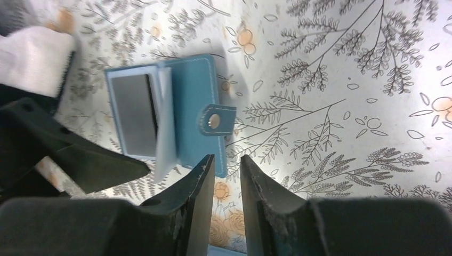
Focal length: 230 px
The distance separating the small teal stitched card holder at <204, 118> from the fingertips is 3.0 cm.
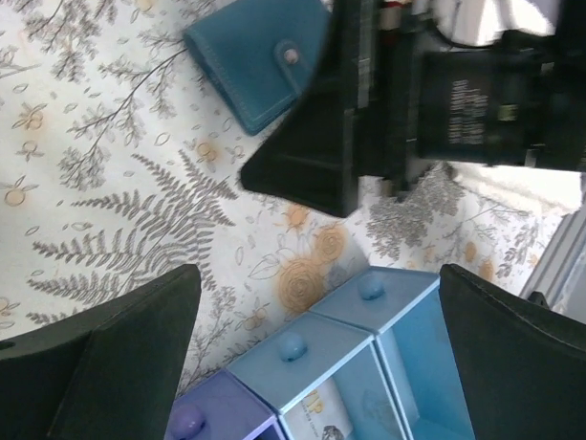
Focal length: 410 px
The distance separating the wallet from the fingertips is 18.3 cm.
